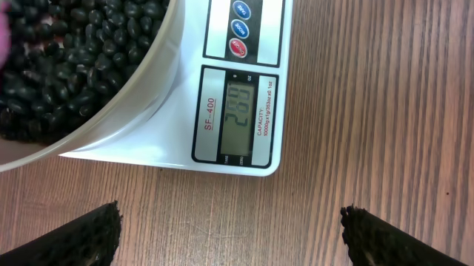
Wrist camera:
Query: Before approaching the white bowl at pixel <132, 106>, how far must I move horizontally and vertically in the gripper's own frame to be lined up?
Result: 0.044 meters left / 0.038 meters up
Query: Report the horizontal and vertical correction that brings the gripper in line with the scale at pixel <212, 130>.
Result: 0.017 meters left / 0.001 meters up
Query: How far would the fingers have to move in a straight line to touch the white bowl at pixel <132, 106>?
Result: about 0.063 meters
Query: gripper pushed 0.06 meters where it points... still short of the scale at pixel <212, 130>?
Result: yes
